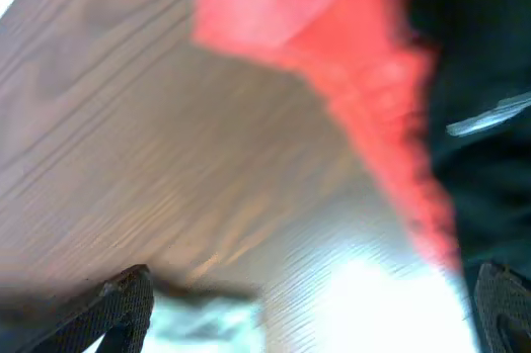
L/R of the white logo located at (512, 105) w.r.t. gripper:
right
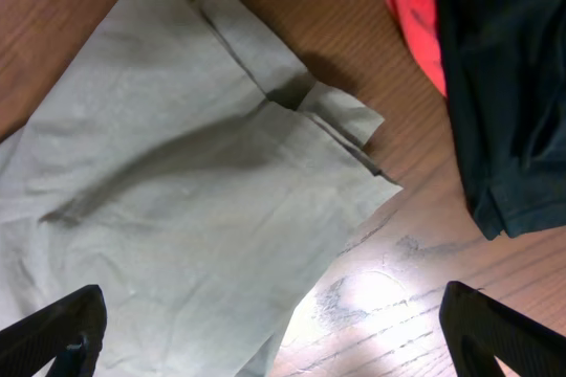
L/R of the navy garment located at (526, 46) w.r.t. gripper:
right
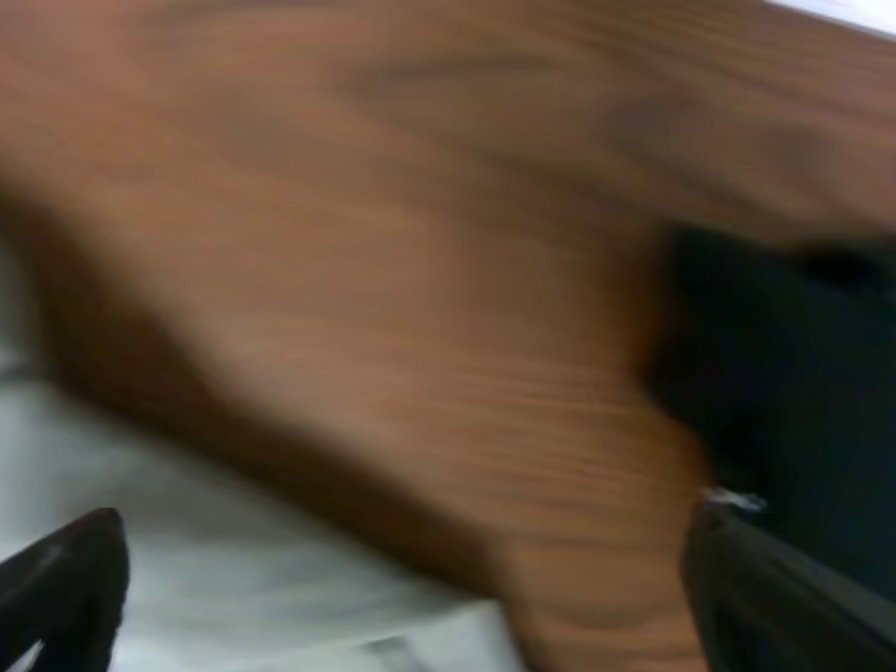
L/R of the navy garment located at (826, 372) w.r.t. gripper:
right
